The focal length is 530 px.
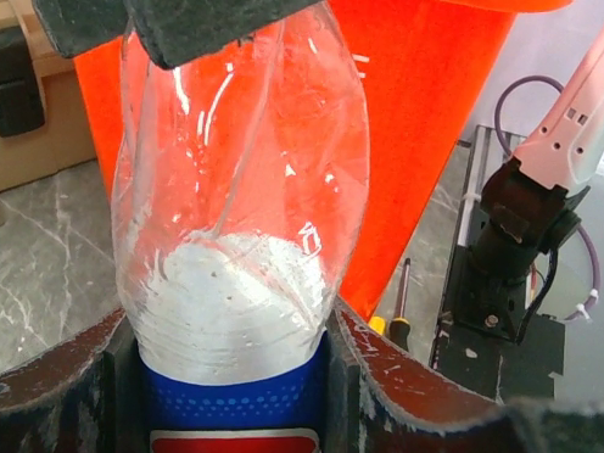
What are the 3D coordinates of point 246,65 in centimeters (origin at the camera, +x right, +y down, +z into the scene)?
(-1.0, -2.9, 9.3)

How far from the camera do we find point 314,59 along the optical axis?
99mm

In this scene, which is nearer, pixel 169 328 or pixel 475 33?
pixel 169 328

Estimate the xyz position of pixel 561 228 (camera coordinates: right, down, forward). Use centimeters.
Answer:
(24.5, 0.2, 51.4)

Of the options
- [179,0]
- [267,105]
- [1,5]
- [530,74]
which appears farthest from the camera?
[530,74]

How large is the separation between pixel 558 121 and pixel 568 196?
7.0cm

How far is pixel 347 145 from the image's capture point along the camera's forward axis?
10.6cm

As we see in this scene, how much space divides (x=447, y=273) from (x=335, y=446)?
522mm

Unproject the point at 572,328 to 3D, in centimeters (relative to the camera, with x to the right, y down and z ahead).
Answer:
(28.6, 10.8, 57.4)

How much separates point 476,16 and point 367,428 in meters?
0.21

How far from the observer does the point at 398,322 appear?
1.722 ft

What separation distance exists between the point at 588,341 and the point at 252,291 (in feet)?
1.87

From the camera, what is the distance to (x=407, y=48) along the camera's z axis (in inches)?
10.10

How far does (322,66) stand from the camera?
0.10 meters

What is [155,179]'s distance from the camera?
0.10 metres

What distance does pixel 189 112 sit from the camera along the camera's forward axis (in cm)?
9.3

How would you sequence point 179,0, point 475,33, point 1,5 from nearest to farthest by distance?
point 179,0, point 475,33, point 1,5

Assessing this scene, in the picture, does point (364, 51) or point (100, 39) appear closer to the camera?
point (100, 39)

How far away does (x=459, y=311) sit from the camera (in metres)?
0.56

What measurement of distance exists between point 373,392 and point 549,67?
78.6 centimetres

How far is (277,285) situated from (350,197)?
2.4cm

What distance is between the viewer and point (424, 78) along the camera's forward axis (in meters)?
0.27

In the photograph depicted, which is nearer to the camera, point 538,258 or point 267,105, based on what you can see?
point 267,105
